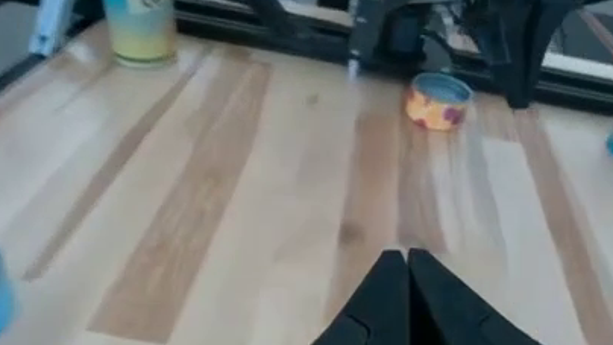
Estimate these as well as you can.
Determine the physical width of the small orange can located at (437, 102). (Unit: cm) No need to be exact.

6 cm

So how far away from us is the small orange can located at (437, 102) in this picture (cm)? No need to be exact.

50 cm

